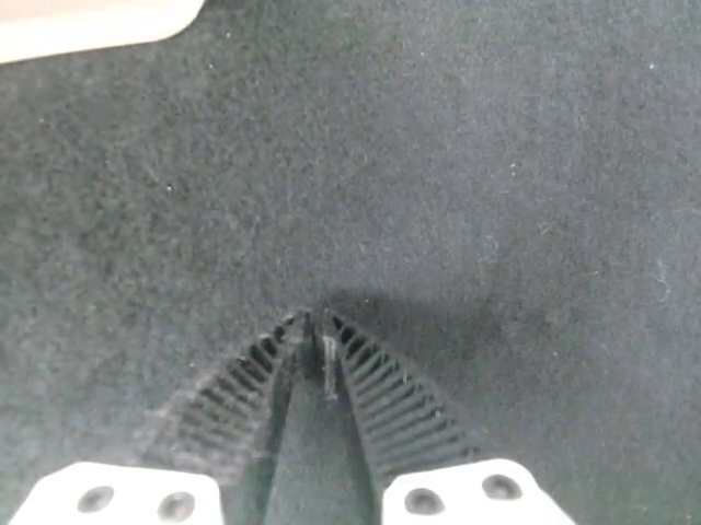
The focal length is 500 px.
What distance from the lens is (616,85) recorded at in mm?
142

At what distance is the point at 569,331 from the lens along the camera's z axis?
13.7 cm

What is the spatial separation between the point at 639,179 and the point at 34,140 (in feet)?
0.527

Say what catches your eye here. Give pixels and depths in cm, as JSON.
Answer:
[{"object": "basket", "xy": [93, 22], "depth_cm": 12.4}]

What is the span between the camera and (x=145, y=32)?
0.125m

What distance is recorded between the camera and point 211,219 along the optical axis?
13.0cm

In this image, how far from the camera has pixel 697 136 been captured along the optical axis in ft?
0.471

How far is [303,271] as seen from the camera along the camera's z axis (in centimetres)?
13.3

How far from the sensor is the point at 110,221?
12.7 centimetres

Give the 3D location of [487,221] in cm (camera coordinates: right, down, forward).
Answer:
(3.9, -0.9, 13.6)

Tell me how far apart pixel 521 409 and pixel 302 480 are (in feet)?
0.204

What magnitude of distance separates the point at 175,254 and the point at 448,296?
7.3 cm

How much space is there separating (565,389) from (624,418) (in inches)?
0.72

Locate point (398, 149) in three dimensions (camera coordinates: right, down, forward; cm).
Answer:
(1.5, -2.9, 13.5)

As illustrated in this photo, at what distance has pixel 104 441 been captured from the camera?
126mm
